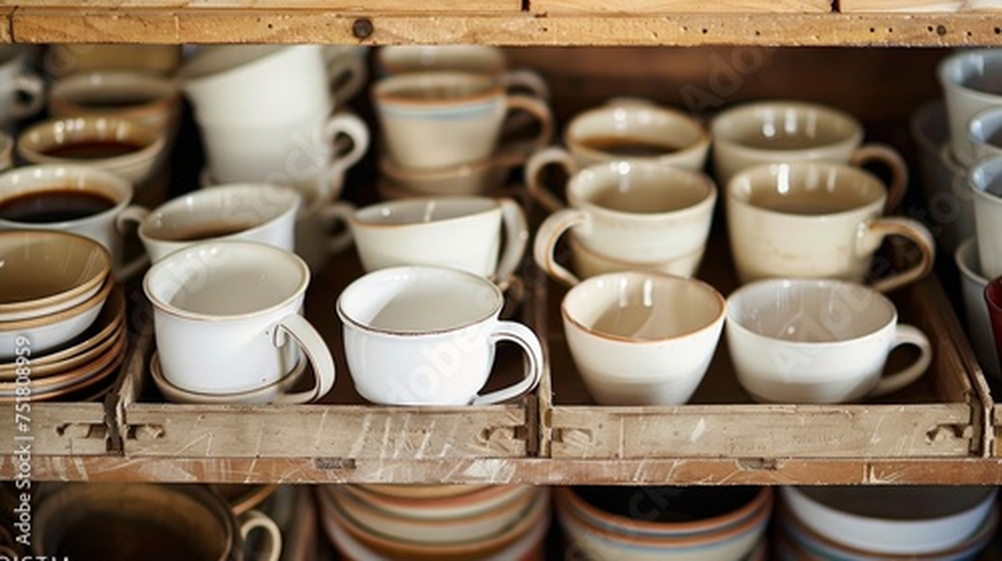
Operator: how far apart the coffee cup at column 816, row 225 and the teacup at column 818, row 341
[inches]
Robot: 2.7 in
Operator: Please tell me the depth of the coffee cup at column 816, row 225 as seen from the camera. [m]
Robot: 1.291 m
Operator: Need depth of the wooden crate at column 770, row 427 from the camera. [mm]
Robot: 1204 mm
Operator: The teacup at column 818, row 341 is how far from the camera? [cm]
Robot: 129.3 cm
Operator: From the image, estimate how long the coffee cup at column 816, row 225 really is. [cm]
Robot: 12.7 cm
